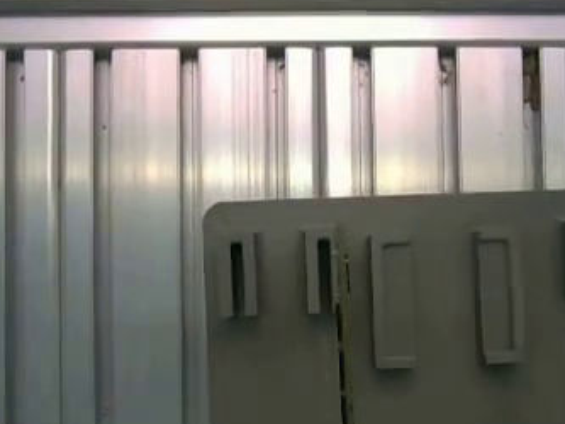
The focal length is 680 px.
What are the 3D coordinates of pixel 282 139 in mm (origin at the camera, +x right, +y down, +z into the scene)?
(0, -33, 312)

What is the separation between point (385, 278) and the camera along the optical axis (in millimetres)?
289

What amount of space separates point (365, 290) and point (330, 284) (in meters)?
0.019

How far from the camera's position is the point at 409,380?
11.52 inches

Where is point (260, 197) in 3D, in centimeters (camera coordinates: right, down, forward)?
(-1.0, -0.6, 30.8)

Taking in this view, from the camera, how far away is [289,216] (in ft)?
0.982

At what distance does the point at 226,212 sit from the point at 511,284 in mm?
128

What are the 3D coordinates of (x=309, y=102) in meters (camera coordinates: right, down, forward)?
(0.013, -0.050, 0.313)

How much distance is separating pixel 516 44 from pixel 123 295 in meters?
0.216

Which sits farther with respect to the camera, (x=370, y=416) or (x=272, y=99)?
(x=272, y=99)

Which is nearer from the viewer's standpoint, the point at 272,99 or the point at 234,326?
the point at 234,326

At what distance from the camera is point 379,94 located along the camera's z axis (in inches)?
12.27

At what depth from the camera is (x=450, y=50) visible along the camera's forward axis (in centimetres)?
31.6

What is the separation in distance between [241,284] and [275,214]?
0.119ft

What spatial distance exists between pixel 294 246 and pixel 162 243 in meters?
0.061

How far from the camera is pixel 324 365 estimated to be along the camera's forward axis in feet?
0.962

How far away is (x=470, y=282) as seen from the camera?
11.61 inches

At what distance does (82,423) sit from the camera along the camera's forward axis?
0.988ft

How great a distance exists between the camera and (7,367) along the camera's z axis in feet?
0.997

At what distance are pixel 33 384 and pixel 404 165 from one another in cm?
19.5
